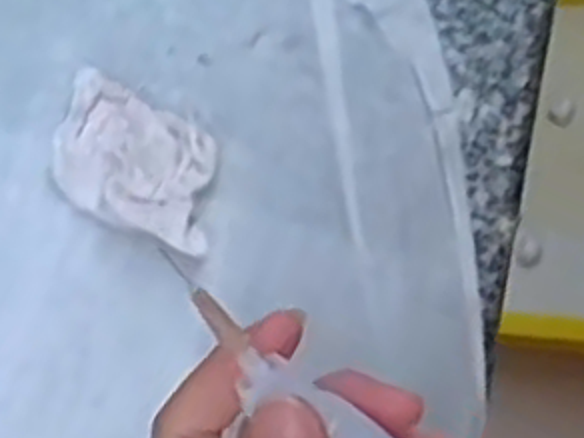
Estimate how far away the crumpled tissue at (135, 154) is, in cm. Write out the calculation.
Opposite edges: (56, 128), (208, 193)
Real size ≈ 5.2 cm
Size in the image = sqrt((208 - 56)^2 + (193 - 128)^2) = 165 px
Focal length ≈ 1110 px
Depth = focal length * real size / size in the image = 1110 * 5.2 / 165 = 35.0 cm
